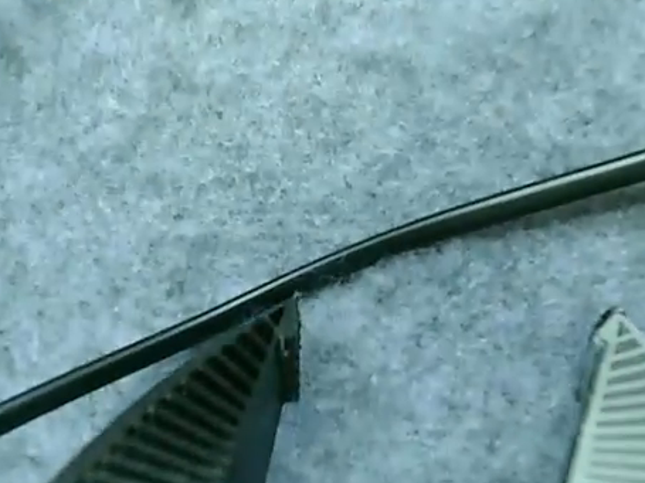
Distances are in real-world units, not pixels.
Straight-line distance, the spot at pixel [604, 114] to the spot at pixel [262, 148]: six centimetres.
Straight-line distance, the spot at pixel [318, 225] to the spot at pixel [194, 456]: five centimetres.
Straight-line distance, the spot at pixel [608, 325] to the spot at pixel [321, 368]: five centimetres.
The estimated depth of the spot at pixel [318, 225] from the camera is thirteen centimetres.
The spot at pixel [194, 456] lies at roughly nine centimetres from the camera.
